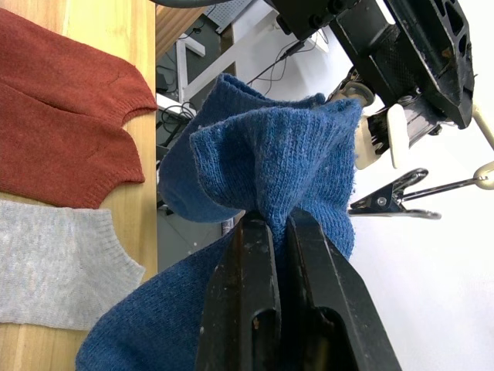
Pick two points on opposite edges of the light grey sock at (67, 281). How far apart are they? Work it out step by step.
Actual size ≈ 9.1 cm
Edge pixels: (63, 328), (74, 209)
Size in pixels = √((74 − 63)² + (328 − 209)²) = 120 px
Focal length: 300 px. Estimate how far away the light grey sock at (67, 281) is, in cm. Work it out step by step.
Distance = focal length × actual size / size in pixels = 300 × 9.1 / 120 = 22.8 cm
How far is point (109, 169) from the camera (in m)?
0.28
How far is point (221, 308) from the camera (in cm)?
6.1
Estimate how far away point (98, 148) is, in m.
0.28
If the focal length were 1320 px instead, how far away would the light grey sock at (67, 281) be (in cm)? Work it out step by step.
Distance = focal length × actual size / size in pixels = 1320 × 9.1 / 120 = 100.1 cm
